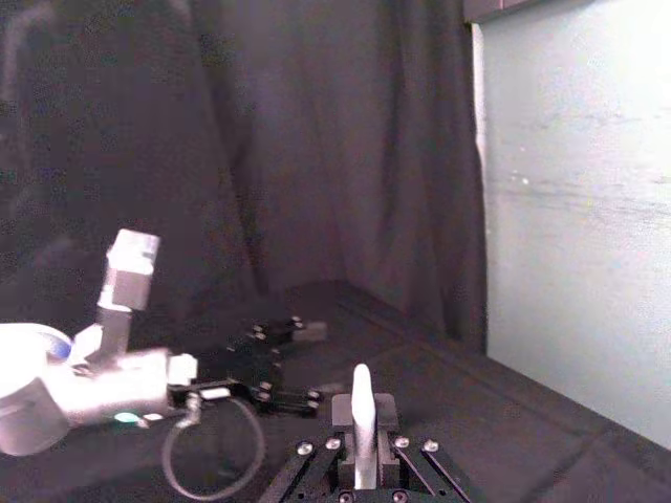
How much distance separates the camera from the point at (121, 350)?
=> 324 mm.
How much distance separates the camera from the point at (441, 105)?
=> 794 mm.
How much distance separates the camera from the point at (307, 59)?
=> 745 mm.
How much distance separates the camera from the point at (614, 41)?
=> 587 mm.
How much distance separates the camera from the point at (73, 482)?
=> 427 mm.
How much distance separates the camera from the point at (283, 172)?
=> 797 mm.
